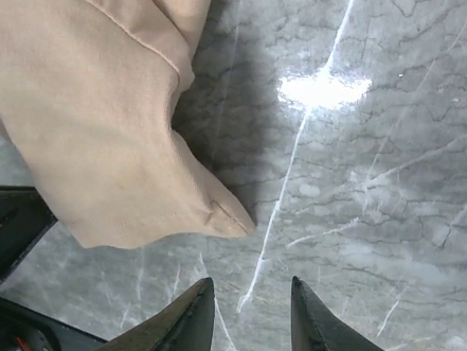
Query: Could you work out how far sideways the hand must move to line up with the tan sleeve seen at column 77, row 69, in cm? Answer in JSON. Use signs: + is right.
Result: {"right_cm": -6.9}
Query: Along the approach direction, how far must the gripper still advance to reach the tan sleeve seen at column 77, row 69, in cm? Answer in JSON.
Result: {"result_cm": 7.3}
